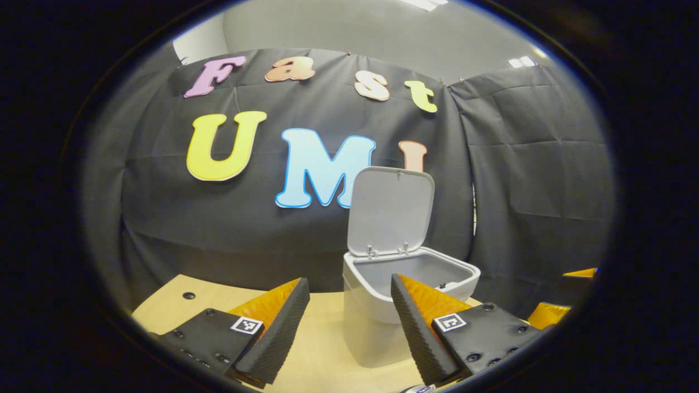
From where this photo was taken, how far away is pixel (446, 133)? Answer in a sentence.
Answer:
Its depth is about 89.2 centimeters.
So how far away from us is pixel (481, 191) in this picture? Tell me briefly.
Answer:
Maybe 82.5 centimeters.
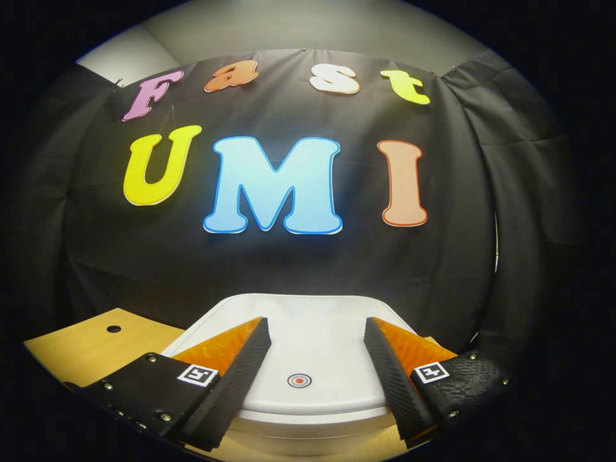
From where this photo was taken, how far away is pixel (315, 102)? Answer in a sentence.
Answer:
Its depth is about 51.9 centimeters.
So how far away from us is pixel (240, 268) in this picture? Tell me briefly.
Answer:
Maybe 48.4 centimeters.
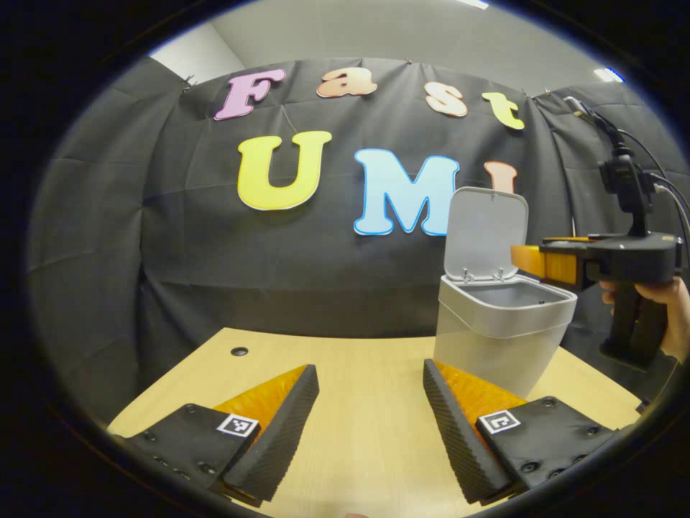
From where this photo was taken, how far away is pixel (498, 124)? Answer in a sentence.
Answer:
Its depth is about 62.6 centimeters.
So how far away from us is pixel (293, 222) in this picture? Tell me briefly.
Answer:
Maybe 73.8 centimeters.
